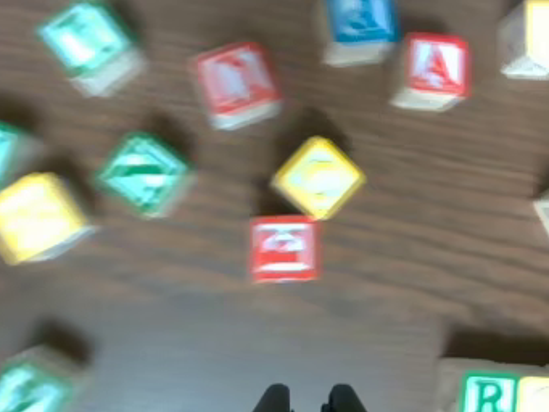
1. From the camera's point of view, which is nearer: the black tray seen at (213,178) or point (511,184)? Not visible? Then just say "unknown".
unknown
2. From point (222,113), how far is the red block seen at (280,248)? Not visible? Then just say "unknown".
6.9cm
